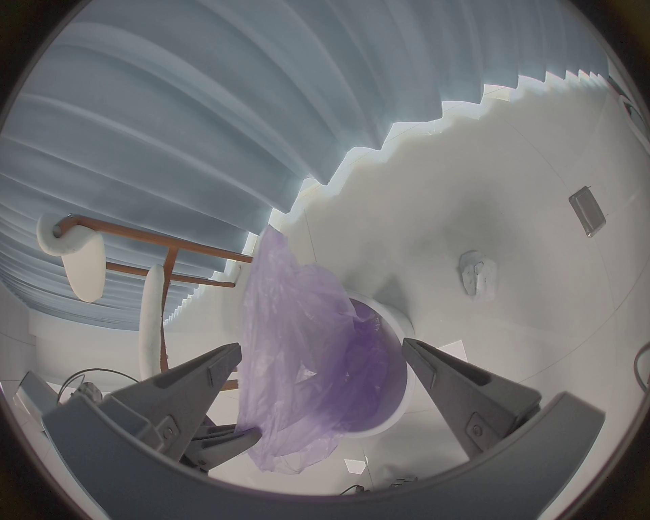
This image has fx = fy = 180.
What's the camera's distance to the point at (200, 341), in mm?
1024
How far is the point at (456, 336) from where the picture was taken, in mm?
319
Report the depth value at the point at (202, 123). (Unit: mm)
338
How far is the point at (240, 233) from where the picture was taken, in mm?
794
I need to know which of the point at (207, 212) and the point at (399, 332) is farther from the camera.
point at (207, 212)
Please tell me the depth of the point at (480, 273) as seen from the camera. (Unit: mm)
253
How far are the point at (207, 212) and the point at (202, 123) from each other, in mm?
302
